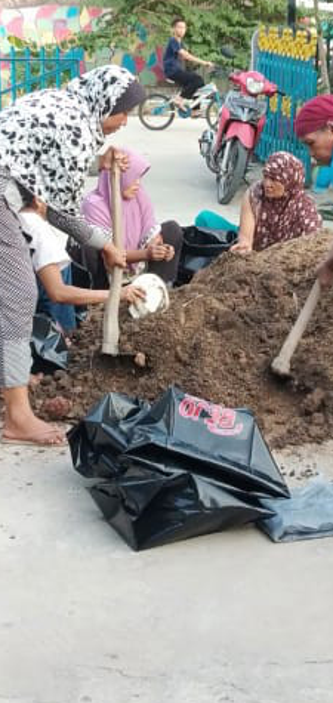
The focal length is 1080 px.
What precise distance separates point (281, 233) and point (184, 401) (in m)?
2.38

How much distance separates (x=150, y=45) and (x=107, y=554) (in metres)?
16.7

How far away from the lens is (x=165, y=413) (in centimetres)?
361

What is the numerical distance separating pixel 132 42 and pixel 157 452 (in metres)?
17.0

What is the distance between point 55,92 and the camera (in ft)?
13.5

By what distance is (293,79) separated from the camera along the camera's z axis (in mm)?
10326

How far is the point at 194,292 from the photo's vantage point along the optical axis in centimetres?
530

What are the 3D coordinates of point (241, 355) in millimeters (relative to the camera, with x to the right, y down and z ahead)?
(328, 18, 4718)

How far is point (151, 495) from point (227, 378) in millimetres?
1219

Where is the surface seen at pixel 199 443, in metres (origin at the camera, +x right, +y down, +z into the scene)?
(0.11, 0.30, 3.57)

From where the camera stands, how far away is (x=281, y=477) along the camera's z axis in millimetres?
3675

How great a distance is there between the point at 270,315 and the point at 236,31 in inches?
594

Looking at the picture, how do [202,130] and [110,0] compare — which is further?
[110,0]

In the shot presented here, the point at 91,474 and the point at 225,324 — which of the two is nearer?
the point at 91,474

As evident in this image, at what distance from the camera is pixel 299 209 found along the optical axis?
588 centimetres

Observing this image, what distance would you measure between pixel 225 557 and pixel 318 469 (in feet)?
2.46

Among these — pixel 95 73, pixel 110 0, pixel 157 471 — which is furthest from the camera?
pixel 110 0

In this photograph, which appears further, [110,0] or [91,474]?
[110,0]

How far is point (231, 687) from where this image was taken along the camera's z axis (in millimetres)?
2854

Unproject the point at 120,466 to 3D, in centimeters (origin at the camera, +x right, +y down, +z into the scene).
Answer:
(-15, 37, 360)

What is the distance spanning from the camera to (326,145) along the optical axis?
4095 mm

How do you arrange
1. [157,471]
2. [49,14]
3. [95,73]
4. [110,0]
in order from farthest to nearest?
[49,14] → [110,0] → [95,73] → [157,471]

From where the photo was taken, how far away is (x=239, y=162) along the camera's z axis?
365 inches
